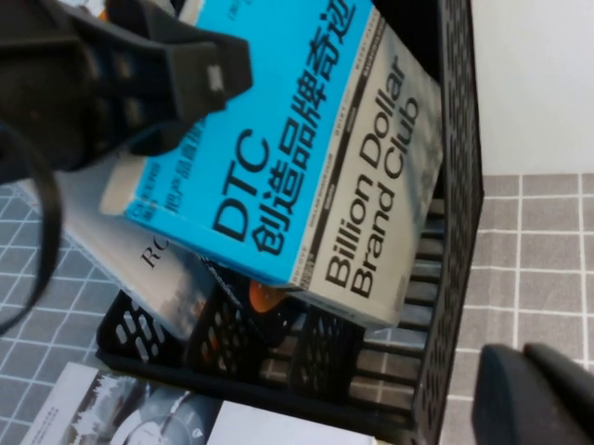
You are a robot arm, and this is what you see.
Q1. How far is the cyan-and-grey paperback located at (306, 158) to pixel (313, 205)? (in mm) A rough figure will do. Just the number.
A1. 27

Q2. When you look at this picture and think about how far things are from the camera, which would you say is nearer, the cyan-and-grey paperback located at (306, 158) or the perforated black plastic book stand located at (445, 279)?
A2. cyan-and-grey paperback

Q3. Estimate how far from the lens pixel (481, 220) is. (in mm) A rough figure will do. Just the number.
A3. 511

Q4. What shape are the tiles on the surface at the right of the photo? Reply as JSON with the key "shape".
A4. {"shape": "square"}

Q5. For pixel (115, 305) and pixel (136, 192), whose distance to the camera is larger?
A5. pixel (115, 305)

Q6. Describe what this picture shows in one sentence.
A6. A dark gripper is at a blue and pale book tilted in a black perforated plastic holder, with other books or printed items around it on a grey tiled surface.

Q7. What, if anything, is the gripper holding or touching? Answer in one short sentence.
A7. The gripper seems to be holding or touching the blue book at its upper left.

